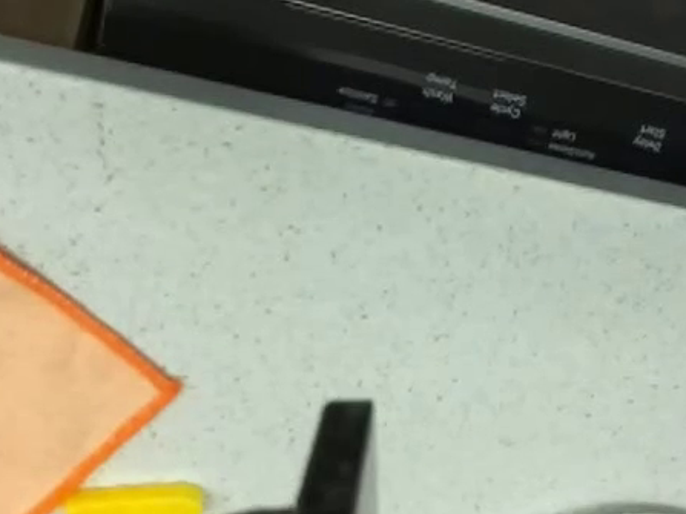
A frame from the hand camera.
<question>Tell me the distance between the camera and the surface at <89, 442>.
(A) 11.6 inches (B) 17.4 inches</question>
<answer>(B)</answer>
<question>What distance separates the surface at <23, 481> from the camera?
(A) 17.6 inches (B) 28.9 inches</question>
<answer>(A)</answer>
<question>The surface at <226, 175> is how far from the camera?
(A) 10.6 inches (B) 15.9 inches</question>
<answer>(B)</answer>
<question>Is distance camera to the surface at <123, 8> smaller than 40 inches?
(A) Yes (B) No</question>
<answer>(A)</answer>
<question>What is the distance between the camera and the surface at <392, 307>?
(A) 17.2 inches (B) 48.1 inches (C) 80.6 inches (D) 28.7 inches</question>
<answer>(A)</answer>
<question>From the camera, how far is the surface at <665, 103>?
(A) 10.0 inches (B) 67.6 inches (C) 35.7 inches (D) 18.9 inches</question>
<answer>(D)</answer>
